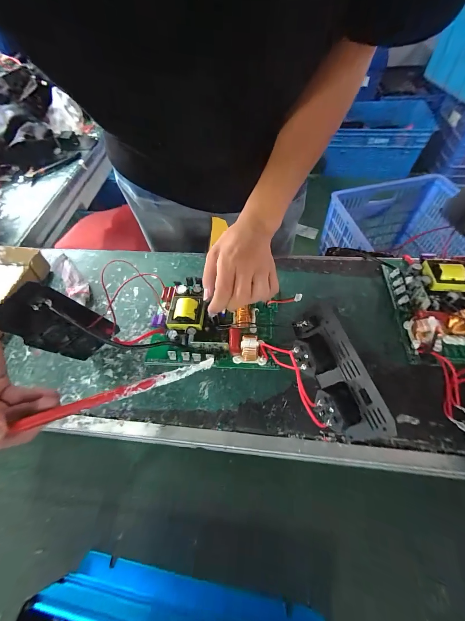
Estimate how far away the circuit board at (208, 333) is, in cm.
34.3
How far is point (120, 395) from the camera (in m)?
0.23
